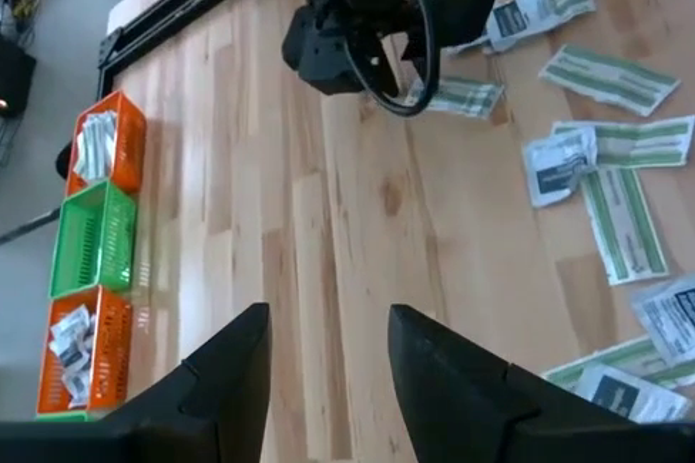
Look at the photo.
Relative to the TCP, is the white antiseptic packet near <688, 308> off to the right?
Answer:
Yes.
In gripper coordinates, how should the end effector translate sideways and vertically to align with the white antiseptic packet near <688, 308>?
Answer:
Right: 23.6 cm and down: 7.6 cm.
